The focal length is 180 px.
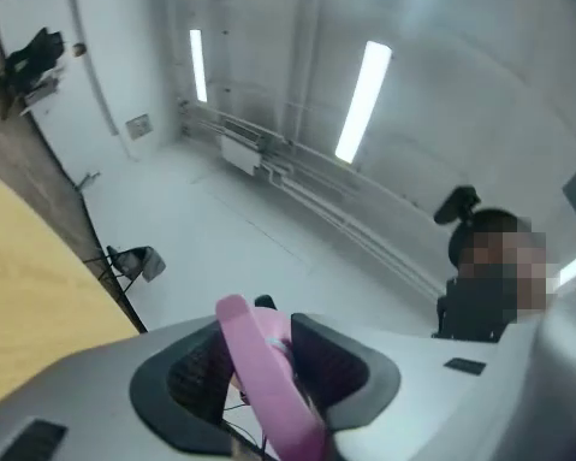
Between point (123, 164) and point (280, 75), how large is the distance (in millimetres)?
4423

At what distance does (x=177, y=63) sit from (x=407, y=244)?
6.38 meters

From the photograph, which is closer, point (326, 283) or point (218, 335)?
point (218, 335)

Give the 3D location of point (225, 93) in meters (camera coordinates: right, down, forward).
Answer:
(-1.327, -3.081, 3.281)

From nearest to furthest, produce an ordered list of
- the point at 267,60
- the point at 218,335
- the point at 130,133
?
the point at 218,335 < the point at 267,60 < the point at 130,133

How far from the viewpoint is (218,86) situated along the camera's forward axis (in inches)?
122.99

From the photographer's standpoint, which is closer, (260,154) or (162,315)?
(162,315)

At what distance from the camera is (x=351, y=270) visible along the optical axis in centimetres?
303.6

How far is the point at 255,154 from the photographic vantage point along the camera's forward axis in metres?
3.21

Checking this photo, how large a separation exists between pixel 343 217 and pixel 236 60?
359.1 cm

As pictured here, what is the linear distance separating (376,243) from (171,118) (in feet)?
18.75

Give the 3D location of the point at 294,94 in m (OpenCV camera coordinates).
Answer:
(0.159, -2.299, 2.639)

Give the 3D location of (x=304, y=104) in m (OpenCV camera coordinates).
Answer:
(0.329, -2.093, 2.652)

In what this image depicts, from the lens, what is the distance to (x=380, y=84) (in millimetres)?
1440

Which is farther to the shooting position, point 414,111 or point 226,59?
point 226,59

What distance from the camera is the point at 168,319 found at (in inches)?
82.72

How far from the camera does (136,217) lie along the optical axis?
2823 mm

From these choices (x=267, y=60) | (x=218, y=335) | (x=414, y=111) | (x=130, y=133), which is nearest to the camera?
(x=218, y=335)

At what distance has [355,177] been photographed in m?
3.12

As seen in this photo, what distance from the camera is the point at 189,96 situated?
3.44 meters

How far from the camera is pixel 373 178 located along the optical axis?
2991 mm

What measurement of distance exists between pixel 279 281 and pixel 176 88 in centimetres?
520.2

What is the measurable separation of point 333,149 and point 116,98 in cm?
477.8
